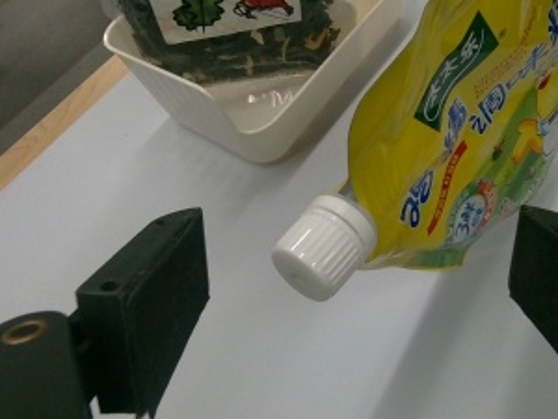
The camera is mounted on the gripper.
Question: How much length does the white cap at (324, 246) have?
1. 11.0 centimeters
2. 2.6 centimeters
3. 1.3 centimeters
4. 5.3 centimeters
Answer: 2

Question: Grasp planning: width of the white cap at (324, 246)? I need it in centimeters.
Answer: 1.9 centimeters.

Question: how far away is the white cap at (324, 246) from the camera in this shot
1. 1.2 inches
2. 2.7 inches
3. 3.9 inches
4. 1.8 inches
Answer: 3

